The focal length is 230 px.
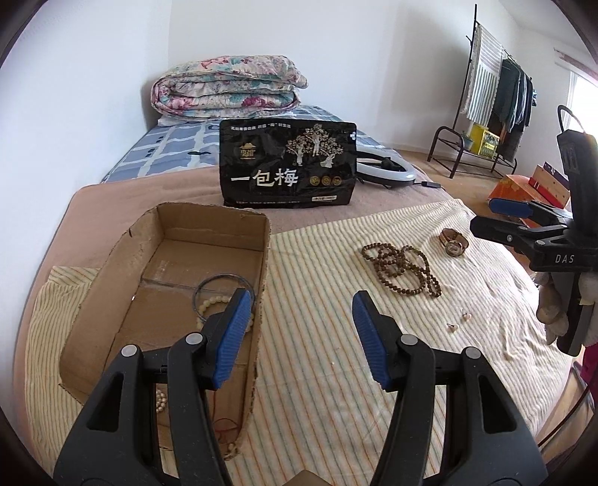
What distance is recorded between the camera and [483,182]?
1.763 metres

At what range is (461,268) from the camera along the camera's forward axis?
323 millimetres

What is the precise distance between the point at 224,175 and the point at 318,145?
0.163 m

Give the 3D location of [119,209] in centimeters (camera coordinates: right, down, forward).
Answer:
(-35.4, -5.2, 35.0)

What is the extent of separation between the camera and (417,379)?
0.178 feet

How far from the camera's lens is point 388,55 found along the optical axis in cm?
129.5

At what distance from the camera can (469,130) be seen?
5.206ft

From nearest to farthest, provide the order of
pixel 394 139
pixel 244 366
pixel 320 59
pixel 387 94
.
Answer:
pixel 244 366, pixel 320 59, pixel 387 94, pixel 394 139

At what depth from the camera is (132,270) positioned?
0.736ft

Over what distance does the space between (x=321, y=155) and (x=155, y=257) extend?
0.308m

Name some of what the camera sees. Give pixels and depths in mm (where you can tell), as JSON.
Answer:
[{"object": "clothes rack", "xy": [489, 112]}, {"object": "cardboard box", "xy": [209, 220], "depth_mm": 286}, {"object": "dark ring bangle", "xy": [220, 280]}, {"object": "pale bead bracelet", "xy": [209, 302]}, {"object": "watch", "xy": [453, 243], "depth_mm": 344}, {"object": "black snack bag", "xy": [287, 172], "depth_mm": 379}]

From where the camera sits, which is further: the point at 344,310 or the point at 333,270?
the point at 333,270

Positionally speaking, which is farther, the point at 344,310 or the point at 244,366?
the point at 344,310

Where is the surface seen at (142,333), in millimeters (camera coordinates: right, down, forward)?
(-170, 105, 189)

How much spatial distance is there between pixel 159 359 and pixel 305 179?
0.357m

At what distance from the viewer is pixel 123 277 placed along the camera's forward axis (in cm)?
20.6

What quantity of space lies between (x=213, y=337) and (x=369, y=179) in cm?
49.1

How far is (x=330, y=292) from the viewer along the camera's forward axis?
27.3cm
